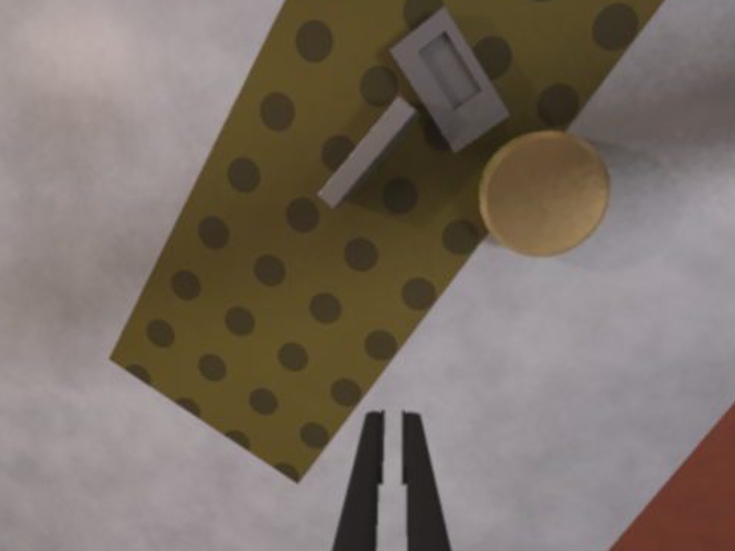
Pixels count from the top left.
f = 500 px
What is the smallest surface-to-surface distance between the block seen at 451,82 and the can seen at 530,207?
1.5 cm.

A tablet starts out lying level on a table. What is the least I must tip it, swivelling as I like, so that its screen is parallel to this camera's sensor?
18°.

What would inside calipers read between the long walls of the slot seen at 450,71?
2.2 cm.

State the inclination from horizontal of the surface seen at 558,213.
0°.

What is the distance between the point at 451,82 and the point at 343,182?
10.1 cm.

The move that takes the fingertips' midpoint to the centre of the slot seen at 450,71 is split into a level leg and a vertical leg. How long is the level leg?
11.9 cm.

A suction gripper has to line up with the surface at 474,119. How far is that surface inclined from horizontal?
0°.

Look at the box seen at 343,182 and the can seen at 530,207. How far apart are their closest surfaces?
6.0 cm.

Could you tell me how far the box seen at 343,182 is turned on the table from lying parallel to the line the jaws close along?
48°.

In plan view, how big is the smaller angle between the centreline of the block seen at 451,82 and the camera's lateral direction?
55°.

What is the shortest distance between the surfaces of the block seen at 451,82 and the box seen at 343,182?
0.6 cm.

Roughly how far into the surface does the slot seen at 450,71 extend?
0.7 cm.

